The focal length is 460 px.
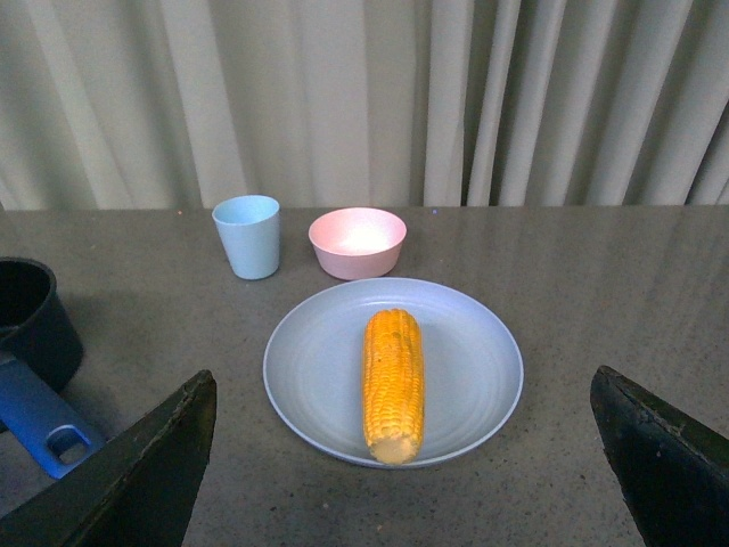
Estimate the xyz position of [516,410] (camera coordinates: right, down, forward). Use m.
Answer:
(0.128, 0.112, 0.383)

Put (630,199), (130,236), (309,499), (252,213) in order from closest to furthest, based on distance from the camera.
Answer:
(309,499)
(252,213)
(130,236)
(630,199)

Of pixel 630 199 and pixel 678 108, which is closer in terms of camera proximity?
pixel 678 108

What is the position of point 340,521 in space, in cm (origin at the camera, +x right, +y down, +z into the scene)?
(-1.7, 16.5, 30.6)

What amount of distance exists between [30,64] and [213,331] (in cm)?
49.4

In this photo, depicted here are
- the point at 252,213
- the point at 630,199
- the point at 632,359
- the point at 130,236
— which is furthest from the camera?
the point at 630,199

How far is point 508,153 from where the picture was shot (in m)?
0.672

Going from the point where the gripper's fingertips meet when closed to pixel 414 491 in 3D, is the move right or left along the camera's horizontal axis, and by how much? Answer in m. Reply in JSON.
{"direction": "right", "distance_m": 0.027}

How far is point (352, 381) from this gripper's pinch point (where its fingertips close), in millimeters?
313

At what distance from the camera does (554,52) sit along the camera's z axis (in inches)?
22.37

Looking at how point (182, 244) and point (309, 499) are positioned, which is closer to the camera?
point (309, 499)

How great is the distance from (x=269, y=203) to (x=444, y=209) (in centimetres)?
29.6

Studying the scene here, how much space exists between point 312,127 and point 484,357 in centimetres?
41.4

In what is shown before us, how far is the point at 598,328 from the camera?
18.49 inches

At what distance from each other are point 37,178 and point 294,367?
0.602 m

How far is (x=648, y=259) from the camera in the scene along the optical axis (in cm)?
58.6

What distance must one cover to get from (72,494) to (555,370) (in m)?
0.421

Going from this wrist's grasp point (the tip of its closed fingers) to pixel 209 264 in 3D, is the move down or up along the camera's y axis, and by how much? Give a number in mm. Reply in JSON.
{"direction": "up", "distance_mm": 40}

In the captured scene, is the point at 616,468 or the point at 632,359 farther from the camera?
the point at 632,359

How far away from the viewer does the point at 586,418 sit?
374 mm

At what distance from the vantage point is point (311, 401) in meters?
0.386

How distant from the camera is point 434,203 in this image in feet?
2.361

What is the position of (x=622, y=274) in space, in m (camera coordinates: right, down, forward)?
(0.318, -0.006, 0.555)

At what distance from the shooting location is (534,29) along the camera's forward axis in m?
0.564

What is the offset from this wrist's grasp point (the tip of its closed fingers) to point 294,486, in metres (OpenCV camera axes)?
(-0.059, 0.128, 0.228)

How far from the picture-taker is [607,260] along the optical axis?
0.584m

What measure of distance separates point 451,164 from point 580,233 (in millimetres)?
209
